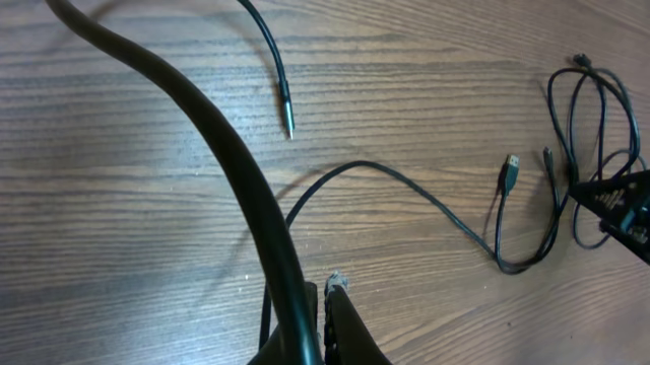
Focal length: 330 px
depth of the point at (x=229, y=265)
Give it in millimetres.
244

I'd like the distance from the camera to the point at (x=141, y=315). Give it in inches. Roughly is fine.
9

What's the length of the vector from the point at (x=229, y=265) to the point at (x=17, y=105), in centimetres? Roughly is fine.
16

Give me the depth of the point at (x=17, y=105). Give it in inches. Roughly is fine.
7

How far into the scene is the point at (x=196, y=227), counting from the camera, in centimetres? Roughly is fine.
23

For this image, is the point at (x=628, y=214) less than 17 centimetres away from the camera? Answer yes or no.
No

